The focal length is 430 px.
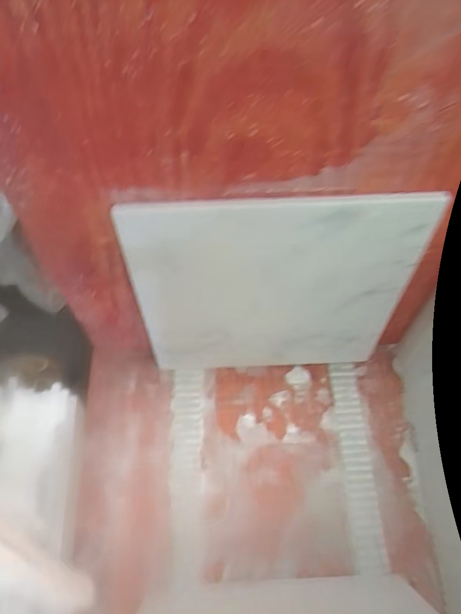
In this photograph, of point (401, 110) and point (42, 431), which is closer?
point (401, 110)

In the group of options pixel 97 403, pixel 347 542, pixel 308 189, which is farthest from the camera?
pixel 97 403

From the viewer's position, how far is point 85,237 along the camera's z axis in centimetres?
42.3

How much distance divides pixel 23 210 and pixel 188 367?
1.036 feet

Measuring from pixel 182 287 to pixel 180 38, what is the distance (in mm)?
253

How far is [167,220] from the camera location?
0.401 meters

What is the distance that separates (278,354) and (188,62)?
39.9 centimetres

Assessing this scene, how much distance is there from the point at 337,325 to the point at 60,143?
37.4 centimetres

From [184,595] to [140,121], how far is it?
512 mm

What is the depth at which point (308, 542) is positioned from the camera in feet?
1.780

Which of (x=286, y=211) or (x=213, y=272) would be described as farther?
(x=213, y=272)

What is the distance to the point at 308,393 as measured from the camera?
618mm

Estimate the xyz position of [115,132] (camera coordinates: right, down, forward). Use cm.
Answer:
(-8.8, -13.4, 33.3)

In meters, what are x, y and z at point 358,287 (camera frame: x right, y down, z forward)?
(0.146, -0.022, 0.491)

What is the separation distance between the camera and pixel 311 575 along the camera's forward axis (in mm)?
524

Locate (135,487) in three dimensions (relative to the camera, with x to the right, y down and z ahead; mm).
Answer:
(-125, 238, 573)

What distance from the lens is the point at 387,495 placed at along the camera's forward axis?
0.563 m

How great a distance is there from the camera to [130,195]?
0.384 m

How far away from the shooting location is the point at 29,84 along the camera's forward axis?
295mm

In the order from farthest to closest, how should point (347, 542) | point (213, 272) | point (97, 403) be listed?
point (97, 403)
point (347, 542)
point (213, 272)

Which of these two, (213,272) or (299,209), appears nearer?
(299,209)

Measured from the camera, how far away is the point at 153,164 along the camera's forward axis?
359mm

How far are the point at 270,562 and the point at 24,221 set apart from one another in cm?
47.9
